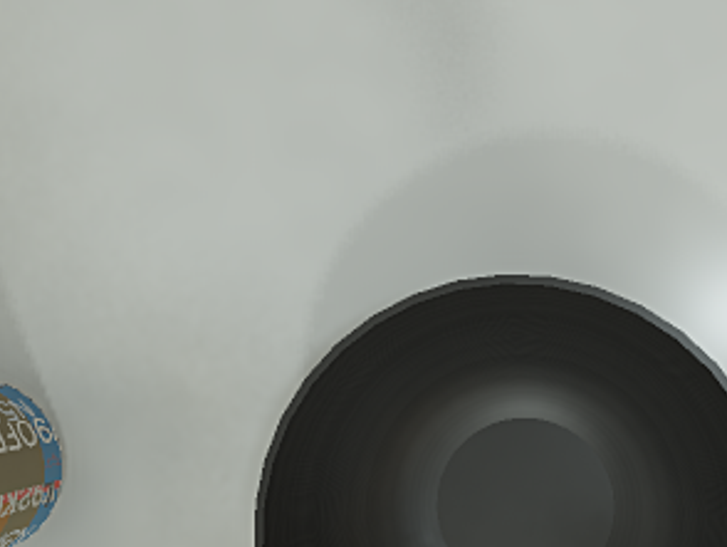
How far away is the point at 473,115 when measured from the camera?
0.329 meters

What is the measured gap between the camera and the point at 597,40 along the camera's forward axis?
319mm

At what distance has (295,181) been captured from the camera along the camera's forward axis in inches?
13.66

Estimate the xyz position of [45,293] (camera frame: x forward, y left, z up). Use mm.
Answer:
(372, 131, -11)

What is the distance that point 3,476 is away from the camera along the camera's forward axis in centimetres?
32.6

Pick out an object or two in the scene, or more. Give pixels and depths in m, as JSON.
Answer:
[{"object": "bowl", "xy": [525, 528], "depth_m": 0.306}]

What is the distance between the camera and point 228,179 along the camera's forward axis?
354mm

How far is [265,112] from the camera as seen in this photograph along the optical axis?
0.352 metres

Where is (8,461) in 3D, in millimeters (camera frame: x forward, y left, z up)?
(330, 133, -74)

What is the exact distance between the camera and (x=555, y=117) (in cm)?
32.1

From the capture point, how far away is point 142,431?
35.6cm
